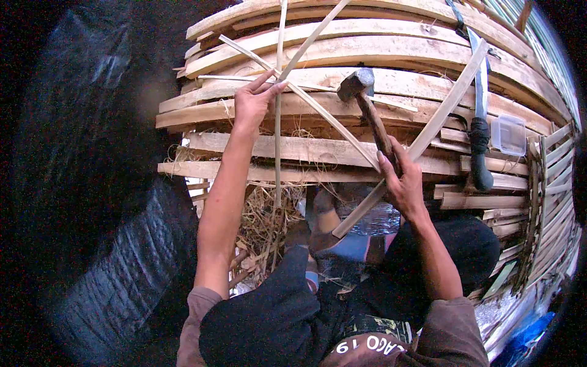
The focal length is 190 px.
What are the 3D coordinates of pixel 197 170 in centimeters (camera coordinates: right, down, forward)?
(-29.8, -2.8, 48.5)

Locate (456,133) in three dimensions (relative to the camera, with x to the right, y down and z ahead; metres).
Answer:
(0.313, -0.094, 0.269)

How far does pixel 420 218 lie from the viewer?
0.271 meters

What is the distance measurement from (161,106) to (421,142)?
0.749 metres

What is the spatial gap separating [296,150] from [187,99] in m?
0.375

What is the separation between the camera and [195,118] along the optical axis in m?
0.436

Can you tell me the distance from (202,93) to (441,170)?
2.009 feet

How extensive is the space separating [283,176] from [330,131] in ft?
0.496

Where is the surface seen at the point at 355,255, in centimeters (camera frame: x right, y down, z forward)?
(14.5, 19.8, 45.2)

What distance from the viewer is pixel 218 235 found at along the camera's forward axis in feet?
0.925

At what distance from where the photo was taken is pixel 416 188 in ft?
0.882

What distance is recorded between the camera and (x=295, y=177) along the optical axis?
429mm

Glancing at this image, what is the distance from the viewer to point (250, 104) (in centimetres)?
30.0

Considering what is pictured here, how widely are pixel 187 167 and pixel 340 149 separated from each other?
437 mm

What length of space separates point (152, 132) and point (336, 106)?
0.629 meters

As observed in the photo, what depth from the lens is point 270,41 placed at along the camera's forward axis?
34.4 centimetres

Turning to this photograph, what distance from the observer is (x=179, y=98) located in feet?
1.489

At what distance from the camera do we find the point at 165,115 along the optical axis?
1.551ft
